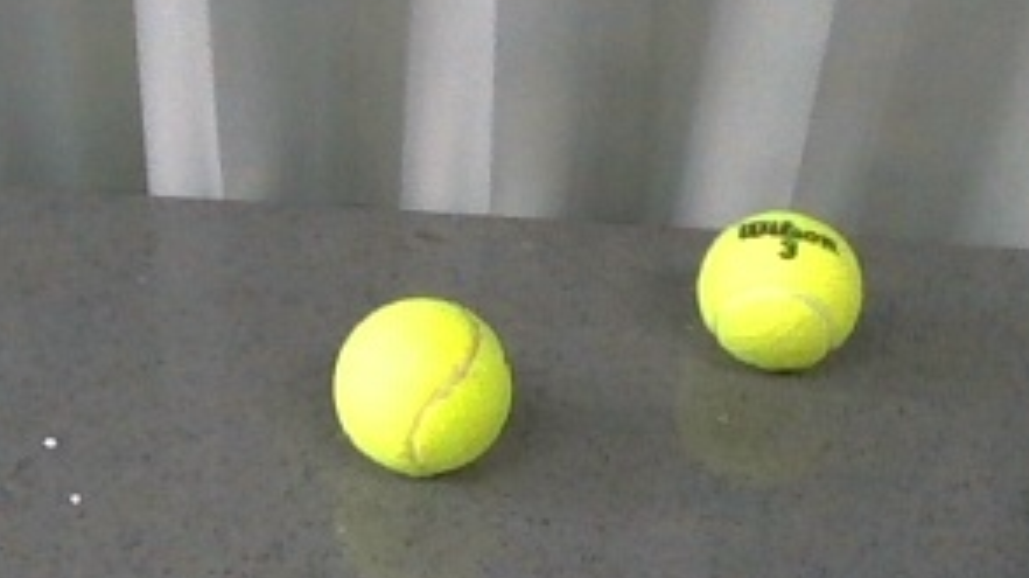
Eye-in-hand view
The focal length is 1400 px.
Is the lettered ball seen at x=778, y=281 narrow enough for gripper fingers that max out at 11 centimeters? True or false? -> true
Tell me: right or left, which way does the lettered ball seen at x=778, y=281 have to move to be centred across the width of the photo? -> left
